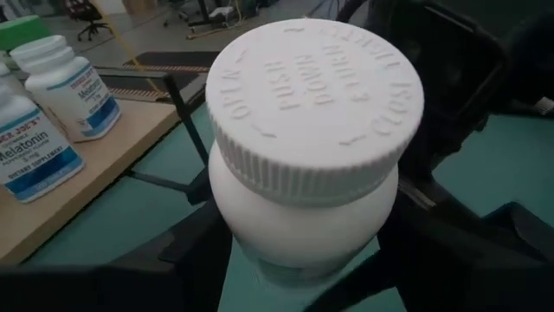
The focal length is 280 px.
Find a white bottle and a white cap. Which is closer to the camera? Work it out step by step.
White bottle: at (64, 83), depth ≈ 22.1 cm
White cap: at (314, 90), depth ≈ 6.1 cm
Compare the depths: 6.1 < 22.1
Closer: white cap
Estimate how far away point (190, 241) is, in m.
0.069
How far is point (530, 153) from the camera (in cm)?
31.6
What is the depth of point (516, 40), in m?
0.093
